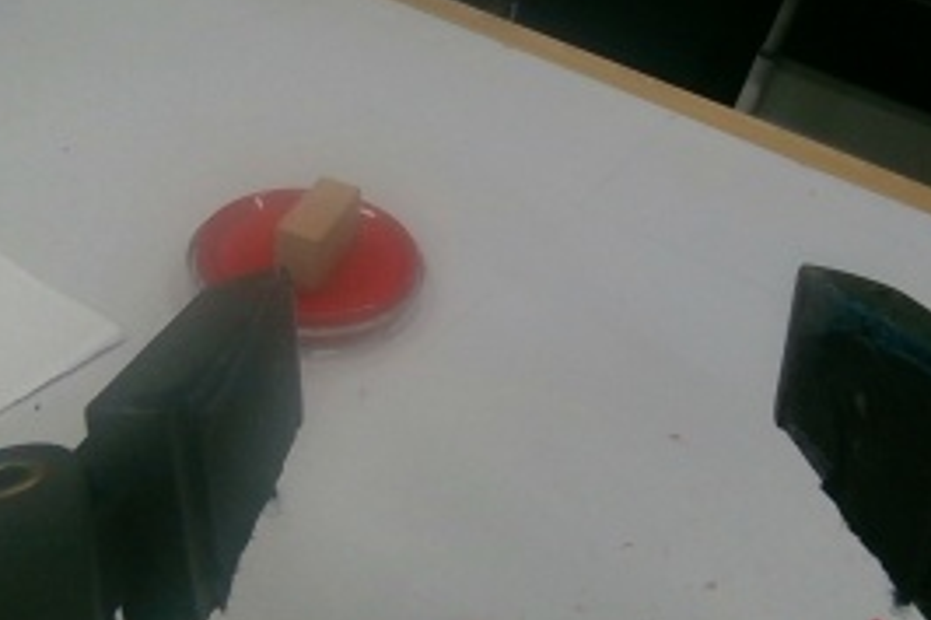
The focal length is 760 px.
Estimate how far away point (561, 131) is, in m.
0.41
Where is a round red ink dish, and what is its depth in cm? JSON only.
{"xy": [379, 267], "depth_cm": 26.5}
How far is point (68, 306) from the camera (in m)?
0.24
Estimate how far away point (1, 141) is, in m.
0.30
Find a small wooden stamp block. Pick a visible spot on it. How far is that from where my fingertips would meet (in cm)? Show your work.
Where the fingertips would meet: pixel (541, 338), depth ≈ 11.2 cm
Small wooden stamp block: pixel (316, 229), depth ≈ 23.7 cm
Ahead = object depth - fingertip depth = 23.7 - 11.2 = 12.5 cm
Right of the fingertips ≈ -6.0 cm
Down from the fingertips ≈ -2.6 cm
Distance = sqrt(ahead^2 + right^2 + down^2) = sqrt(12.5^2 + (-6.0)^2 + (-2.6)^2) = 14.1 cm
